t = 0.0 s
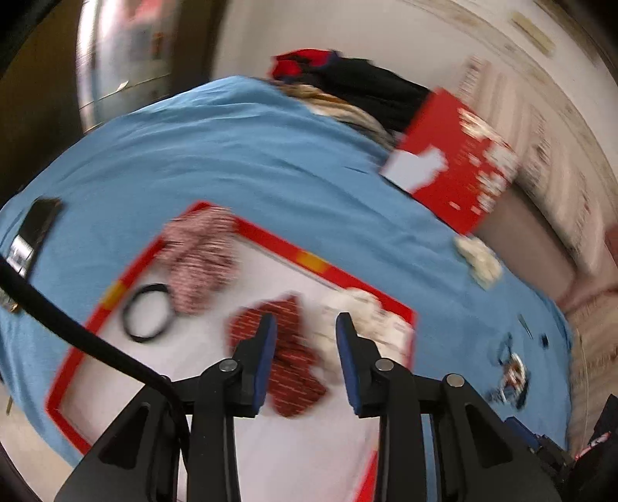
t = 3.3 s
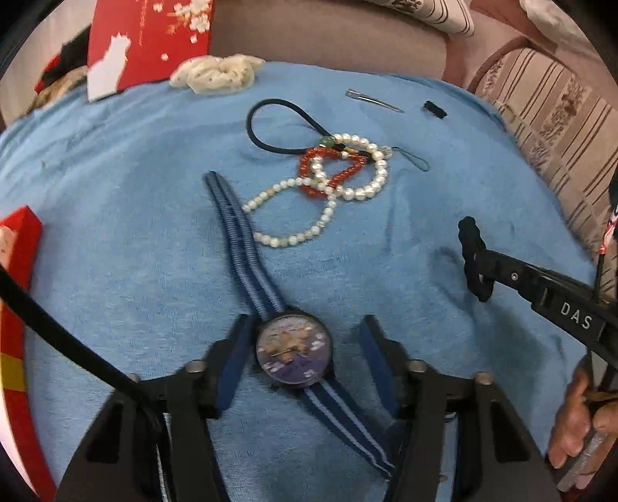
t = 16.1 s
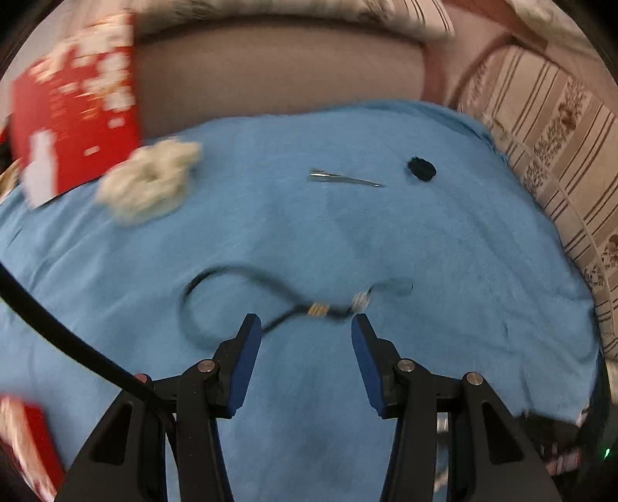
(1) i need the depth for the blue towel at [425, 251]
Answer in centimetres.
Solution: 21.2
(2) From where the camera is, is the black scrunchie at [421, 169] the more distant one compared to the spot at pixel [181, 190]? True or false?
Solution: True
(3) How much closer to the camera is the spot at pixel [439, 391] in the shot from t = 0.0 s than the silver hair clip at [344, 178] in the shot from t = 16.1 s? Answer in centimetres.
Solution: 18.5
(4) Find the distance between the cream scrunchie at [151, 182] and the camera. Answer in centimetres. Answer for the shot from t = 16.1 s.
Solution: 19.2
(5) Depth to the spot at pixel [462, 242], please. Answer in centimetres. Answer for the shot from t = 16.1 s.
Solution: 22.2
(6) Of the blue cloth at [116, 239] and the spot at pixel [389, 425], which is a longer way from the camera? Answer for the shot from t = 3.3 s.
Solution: blue cloth at [116, 239]
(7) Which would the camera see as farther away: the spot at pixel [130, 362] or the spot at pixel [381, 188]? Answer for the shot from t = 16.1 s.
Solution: spot at pixel [381, 188]
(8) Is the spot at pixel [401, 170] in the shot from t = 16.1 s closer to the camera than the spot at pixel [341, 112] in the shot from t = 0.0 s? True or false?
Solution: True
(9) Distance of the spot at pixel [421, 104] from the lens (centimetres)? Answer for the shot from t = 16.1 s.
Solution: 38.0
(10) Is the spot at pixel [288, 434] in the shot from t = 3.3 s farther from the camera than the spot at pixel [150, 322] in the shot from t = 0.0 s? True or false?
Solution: False
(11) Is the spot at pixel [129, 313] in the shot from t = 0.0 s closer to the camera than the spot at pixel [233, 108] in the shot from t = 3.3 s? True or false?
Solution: True
